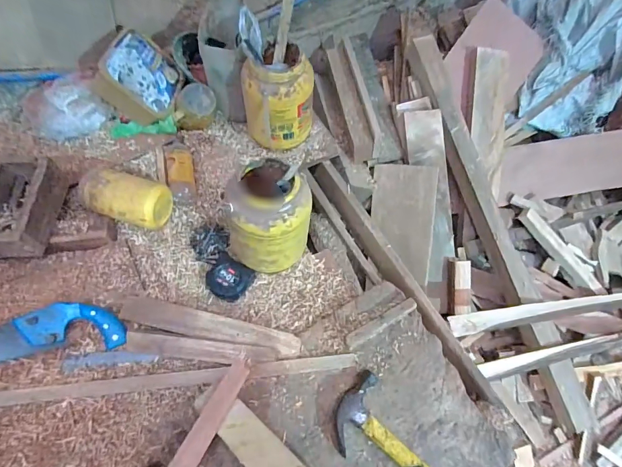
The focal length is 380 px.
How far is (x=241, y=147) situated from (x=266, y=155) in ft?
0.21

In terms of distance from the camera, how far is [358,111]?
3.408 feet

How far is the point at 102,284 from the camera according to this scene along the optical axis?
0.70m

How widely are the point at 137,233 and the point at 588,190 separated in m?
1.34

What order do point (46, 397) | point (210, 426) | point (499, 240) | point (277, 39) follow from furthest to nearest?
1. point (499, 240)
2. point (277, 39)
3. point (46, 397)
4. point (210, 426)

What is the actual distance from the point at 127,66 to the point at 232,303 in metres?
0.55

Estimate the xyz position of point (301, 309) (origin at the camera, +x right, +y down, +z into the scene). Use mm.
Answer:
(-19, 151, 748)

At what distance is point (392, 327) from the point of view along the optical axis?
70.6 cm

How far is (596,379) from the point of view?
43.63 inches

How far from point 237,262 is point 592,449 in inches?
48.22

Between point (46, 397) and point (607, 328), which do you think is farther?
point (607, 328)

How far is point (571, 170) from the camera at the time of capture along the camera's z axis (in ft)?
3.92

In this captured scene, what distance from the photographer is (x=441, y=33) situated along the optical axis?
4.108 feet

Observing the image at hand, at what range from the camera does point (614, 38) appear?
41.04 inches

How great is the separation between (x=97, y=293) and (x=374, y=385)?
0.53m

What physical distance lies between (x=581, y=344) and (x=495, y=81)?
2.534 ft

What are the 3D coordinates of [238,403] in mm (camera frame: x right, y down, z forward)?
(-106, 247, 545)

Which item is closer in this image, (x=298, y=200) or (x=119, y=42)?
(x=298, y=200)

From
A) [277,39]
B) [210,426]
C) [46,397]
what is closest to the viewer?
[210,426]

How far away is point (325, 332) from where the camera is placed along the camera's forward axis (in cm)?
71.3

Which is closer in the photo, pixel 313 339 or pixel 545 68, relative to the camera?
pixel 313 339

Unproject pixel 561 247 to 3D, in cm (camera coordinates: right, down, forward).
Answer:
(75.4, 4.3, 113.5)

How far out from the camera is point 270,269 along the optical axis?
0.75 meters
